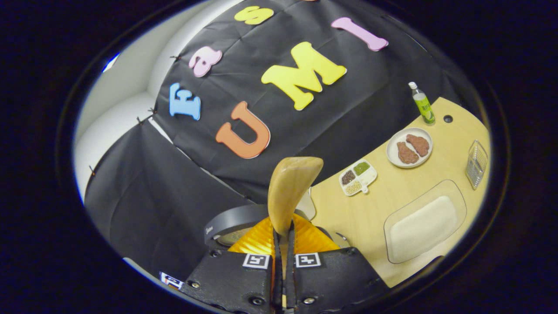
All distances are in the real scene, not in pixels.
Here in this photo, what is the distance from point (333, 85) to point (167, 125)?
3.604 feet

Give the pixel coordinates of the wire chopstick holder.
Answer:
(475, 163)

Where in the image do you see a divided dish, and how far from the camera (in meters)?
(358, 176), 0.524 meters

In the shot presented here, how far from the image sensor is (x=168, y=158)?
2.302ft

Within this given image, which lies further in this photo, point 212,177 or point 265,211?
point 212,177

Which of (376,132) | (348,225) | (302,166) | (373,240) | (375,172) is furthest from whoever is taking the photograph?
(376,132)

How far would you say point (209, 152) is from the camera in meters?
0.81

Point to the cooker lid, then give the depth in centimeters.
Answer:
[229,223], 19.0 centimeters

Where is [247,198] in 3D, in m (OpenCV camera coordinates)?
(-0.231, 0.314, 0.953)

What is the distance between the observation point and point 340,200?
531 millimetres

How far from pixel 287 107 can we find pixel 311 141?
0.22 metres

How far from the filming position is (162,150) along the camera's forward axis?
677 mm

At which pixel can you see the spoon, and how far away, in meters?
[290, 188], 0.095 meters

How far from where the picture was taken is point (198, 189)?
800 millimetres

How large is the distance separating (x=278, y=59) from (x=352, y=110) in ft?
1.48

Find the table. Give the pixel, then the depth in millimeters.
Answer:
(375, 209), 367 millimeters

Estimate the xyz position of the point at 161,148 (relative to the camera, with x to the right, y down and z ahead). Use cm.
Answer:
(-77.1, -8.7, 67.0)

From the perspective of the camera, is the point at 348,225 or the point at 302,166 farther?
the point at 348,225

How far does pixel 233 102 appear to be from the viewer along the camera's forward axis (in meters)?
0.66

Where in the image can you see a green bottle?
(422, 104)

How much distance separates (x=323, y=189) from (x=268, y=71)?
72.2 cm

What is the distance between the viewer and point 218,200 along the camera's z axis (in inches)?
33.08

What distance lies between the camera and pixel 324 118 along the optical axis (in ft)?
2.01
